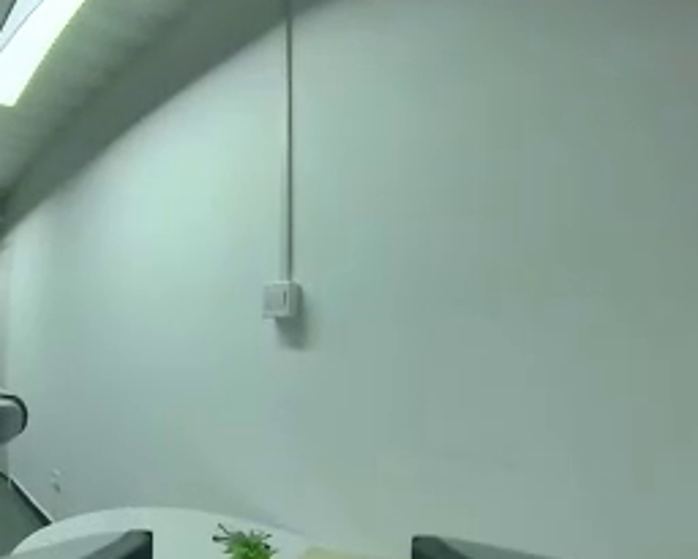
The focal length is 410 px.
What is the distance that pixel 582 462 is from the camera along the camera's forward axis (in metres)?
0.617

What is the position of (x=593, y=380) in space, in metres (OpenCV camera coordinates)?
(0.402, 0.154, 0.633)

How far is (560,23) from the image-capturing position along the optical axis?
2.366ft

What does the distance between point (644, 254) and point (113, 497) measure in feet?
6.089

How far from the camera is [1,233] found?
8.963 feet

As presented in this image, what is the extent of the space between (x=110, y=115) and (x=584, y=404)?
6.834ft

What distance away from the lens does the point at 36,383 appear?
1.941 meters

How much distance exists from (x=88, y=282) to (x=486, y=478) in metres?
1.736

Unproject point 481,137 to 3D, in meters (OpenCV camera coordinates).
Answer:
(0.258, -0.273, 0.790)

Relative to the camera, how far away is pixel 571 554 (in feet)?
1.931

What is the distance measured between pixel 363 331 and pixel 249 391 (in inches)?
14.59

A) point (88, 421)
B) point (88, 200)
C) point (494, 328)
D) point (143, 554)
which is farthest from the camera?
point (88, 200)

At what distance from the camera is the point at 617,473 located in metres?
0.583

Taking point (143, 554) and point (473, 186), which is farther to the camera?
point (473, 186)

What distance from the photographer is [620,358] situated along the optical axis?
24.23 inches

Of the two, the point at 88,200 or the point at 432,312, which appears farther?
the point at 88,200

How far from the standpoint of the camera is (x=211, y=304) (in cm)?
114.0

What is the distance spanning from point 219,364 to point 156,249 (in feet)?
1.719

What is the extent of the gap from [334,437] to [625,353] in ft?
1.939

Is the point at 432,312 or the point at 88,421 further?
the point at 88,421

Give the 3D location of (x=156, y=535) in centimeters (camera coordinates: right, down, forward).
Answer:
(-43.5, 60.3, 78.1)

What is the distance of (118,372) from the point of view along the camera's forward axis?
140.0 cm

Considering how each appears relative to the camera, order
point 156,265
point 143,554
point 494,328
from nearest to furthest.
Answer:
point 143,554 → point 494,328 → point 156,265
